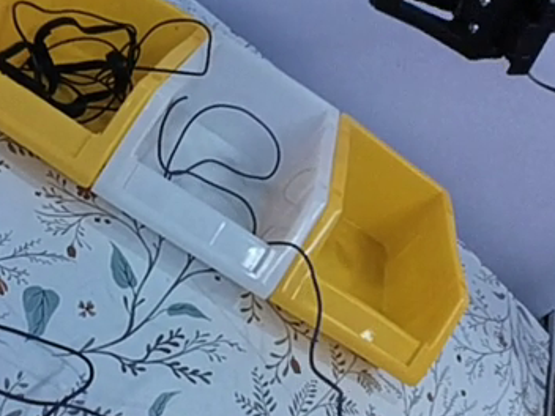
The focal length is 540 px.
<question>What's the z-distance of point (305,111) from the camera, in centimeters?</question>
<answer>Roughly 42.1cm</answer>
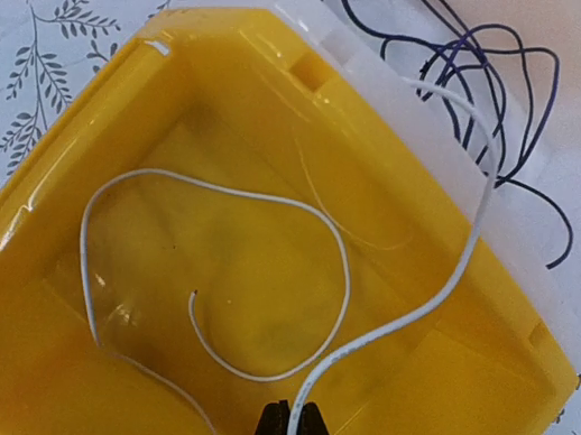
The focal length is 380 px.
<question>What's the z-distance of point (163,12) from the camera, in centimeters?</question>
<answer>Roughly 10.8cm</answer>
